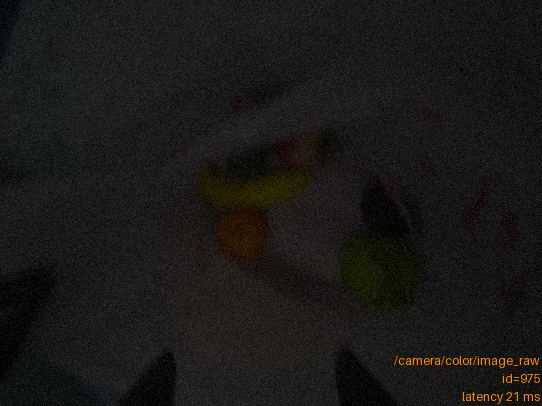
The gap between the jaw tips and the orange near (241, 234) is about 19 cm.
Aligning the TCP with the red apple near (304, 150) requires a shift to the right.
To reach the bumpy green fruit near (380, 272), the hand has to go right.
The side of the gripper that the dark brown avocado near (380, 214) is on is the right.
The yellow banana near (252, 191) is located 21 cm from the end effector's fingertips.
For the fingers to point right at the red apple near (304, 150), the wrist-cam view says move up.
